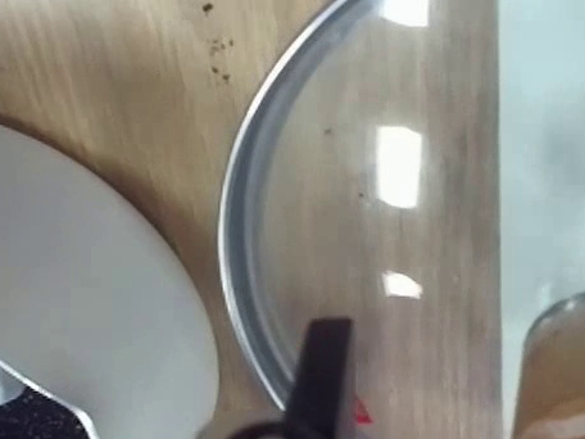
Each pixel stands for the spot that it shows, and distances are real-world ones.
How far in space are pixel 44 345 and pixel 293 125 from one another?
0.088m

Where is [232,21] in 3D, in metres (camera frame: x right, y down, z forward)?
(-0.016, -0.054, 0.264)

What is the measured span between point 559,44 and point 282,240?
0.079 meters

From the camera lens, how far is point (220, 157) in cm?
28.9

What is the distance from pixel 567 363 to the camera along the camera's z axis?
16.5 centimetres

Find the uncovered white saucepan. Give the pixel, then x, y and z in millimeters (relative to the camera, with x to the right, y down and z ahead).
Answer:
(42, 261), at (-63, 11, 256)

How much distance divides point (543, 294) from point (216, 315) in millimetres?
149

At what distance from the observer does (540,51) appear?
169mm

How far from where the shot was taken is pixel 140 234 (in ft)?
0.969

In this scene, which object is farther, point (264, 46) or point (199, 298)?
point (199, 298)

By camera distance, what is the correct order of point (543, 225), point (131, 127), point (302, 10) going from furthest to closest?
1. point (131, 127)
2. point (302, 10)
3. point (543, 225)

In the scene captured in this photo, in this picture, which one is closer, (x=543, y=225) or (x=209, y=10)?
(x=543, y=225)

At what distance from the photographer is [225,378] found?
1.090 ft

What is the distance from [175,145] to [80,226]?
0.122 feet

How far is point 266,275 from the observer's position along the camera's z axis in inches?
8.60

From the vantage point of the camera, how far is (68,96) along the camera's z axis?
29.1 centimetres

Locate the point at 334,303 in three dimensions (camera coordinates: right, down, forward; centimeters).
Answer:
(1.0, 2.0, 22.5)

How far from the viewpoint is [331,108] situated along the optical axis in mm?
194
